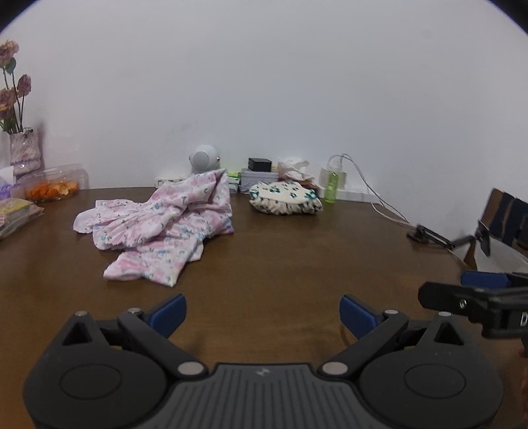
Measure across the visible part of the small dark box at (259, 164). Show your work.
Physical size: about 6.6 cm
Edges: (248, 164), (271, 165)
Apparent size = sqrt((271 - 248)^2 + (165 - 164)^2) = 23 px
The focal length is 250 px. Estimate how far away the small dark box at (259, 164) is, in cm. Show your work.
Distance from the camera = focal length * physical size / apparent size = 250 * 6.6 / 23 = 71.7 cm
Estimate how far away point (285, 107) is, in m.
0.652
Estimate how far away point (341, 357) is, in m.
0.066
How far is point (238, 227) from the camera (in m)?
0.461
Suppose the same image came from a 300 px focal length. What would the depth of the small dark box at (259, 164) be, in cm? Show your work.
Distance from the camera = focal length * physical size / apparent size = 300 * 6.6 / 23 = 86.1 cm
